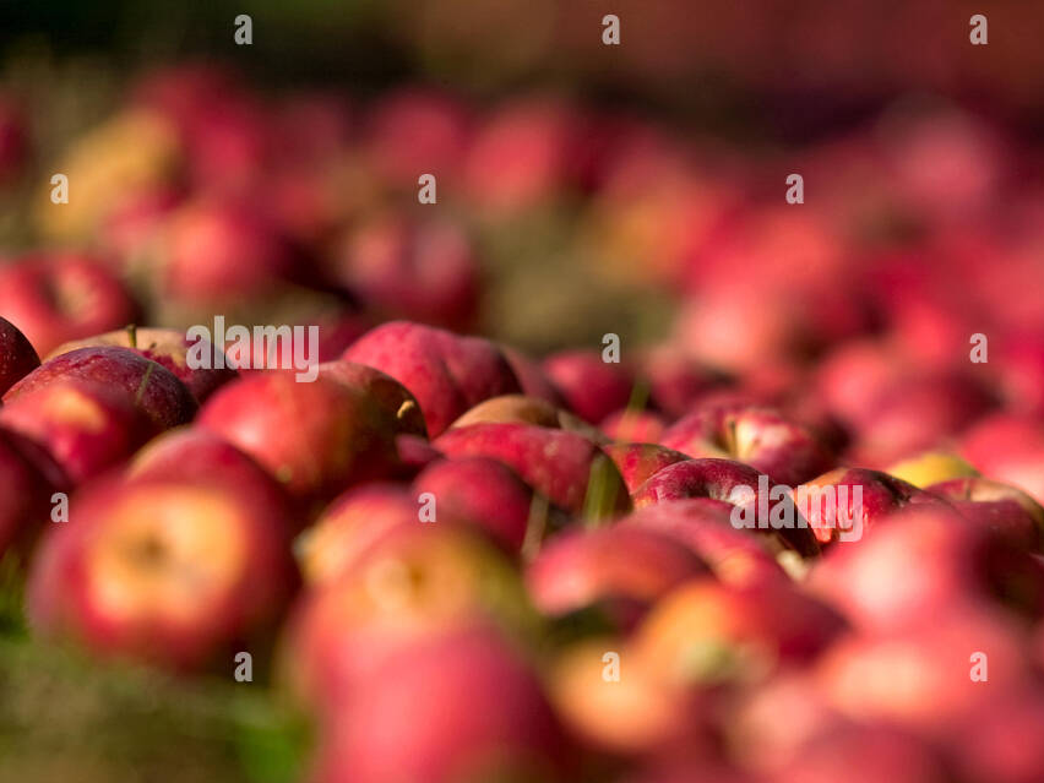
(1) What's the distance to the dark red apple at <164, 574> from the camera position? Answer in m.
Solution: 0.794 m
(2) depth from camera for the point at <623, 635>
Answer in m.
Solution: 0.778 m
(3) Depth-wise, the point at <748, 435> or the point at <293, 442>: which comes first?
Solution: the point at <293, 442>
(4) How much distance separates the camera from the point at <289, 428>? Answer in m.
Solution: 0.884 m
